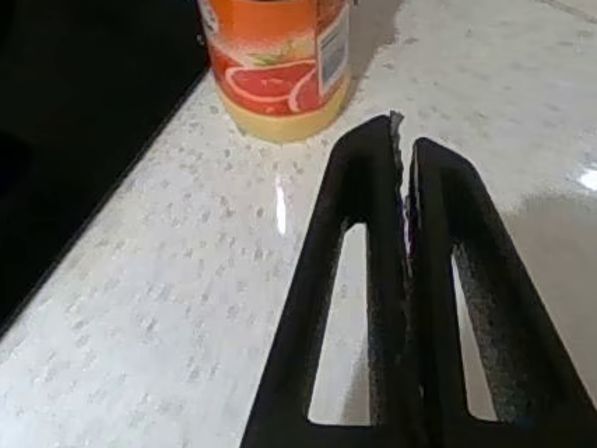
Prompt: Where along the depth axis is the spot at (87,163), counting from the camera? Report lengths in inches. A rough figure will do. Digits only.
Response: 14

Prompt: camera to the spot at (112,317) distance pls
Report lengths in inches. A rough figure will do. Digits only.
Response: 13

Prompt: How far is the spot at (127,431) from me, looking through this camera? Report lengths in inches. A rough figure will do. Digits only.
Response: 12

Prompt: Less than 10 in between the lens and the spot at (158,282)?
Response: no

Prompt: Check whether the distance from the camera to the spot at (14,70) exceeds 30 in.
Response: no

